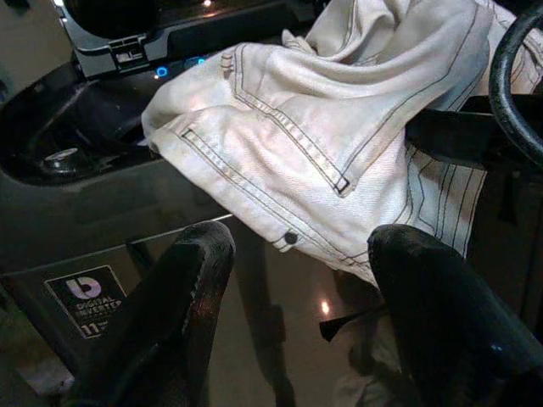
Need the closer of the point at (290, 175) and the sticker at (85, 296) to the camera.
Answer: The point at (290, 175).
Now find how far the sticker at (85, 296) is from the point at (393, 86).
Answer: Around 25.6cm.
Check whether the distance from the camera to the point at (204, 92) exceeds 34cm. (yes/no)
Answer: No.
The point at (393, 86) nearer to the lens than the point at (62, 333)? (yes/no)
Answer: Yes.
Work out how far the point at (78, 288) is from the camera's viewpoint.
Answer: Around 25.3cm.
depth from camera for the point at (47, 259)
Answer: Around 23.9cm.
Find the distance between the point at (28, 297) and the camera.
Answer: Around 24.9cm.
The point at (62, 333) and the point at (78, 288): distance?
Answer: Around 4.9cm.
